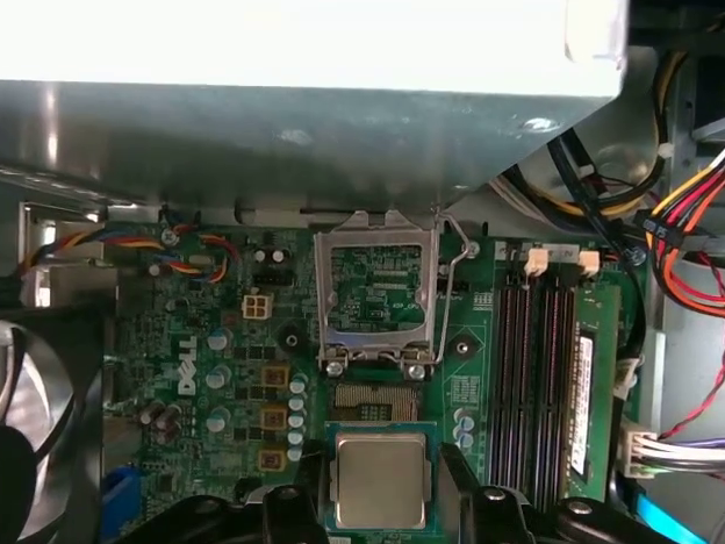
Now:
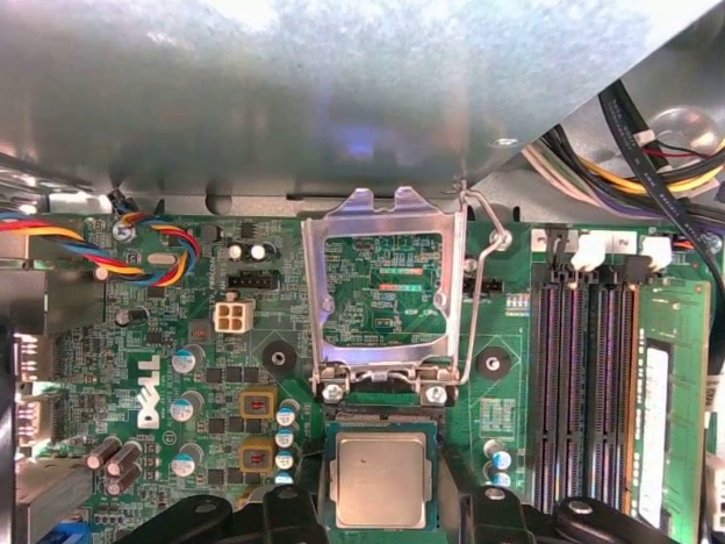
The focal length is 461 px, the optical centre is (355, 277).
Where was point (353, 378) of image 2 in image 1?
[351, 357]
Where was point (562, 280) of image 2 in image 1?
[516, 283]
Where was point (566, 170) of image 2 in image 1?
[521, 195]
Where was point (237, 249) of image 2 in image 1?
[262, 253]
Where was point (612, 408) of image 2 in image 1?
[555, 384]
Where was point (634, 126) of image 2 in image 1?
[580, 160]
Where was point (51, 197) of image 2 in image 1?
[109, 207]
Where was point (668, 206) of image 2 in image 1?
[600, 226]
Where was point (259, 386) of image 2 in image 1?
[276, 362]
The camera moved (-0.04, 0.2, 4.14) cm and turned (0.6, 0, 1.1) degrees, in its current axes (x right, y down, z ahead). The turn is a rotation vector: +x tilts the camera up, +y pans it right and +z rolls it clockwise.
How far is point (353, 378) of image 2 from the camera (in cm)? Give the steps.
Same point in image 1: (351, 357)
Lens distortion: small
With the camera's turn undone = (351, 357) rotated by (-0.6, 0, -1.1) degrees = (353, 362)
Shift in y = 362 − 378 = -16 px
Pixels from centre = 362 − 277 = 85 px
Depth = (focal length × move down − pixels from centre × move ahead) / shift = (461 × 0.2 − 85 × 4.14) / (-16) = (92.2 − 351.9) / (-16) = -259.7 / (-16) = 16.2 cm
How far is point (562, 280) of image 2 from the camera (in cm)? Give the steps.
Same point in image 1: (516, 283)
Lens distortion: small
With the camera's turn undone = (516, 283) rotated by (-0.6, 0, -1.1) degrees = (516, 285)
Shift in x = 516 − 562 = -46 px
Pixels from centre = 516 − 355 = 161 px
Depth = (focal length × move right − pixels from centre × move ahead) / shift = (461 × (-0.04) − 161 × 4.14) / (-46) = (-18.44 − 666.54) / (-46) = -684.98 / (-46) = 14.9 cm
